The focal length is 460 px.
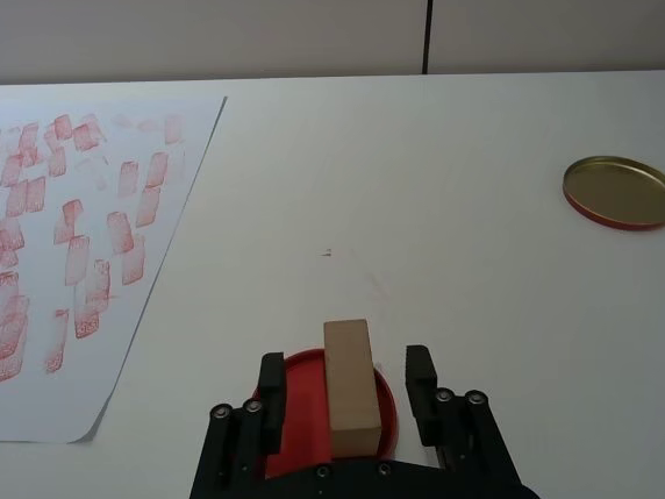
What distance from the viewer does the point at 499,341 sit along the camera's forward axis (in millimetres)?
228

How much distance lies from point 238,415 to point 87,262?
0.612 ft

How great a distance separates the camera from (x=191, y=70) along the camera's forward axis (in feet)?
1.394

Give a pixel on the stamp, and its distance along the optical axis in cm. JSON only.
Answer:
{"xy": [349, 383], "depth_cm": 16.0}

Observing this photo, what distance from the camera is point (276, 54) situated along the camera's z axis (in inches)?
16.11

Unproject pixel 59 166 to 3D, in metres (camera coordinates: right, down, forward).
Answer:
(-0.207, -0.063, 0.345)

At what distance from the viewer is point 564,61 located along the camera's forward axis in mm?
397

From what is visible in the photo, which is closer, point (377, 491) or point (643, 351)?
point (377, 491)

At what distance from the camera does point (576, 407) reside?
0.202 metres

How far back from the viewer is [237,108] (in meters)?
0.385

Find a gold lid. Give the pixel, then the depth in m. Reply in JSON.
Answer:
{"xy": [621, 192], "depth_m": 0.293}

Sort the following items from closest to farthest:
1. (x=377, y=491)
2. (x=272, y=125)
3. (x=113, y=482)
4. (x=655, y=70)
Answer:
(x=377, y=491)
(x=113, y=482)
(x=272, y=125)
(x=655, y=70)

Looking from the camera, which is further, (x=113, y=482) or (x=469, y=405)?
(x=113, y=482)

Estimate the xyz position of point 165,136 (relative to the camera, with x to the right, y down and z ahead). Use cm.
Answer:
(-13.3, -9.0, 36.4)

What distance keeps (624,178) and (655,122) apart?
0.270 ft

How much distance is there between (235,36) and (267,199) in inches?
7.19

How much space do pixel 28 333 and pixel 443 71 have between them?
375mm

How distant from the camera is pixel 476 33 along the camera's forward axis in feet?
1.262

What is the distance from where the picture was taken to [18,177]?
0.339 meters
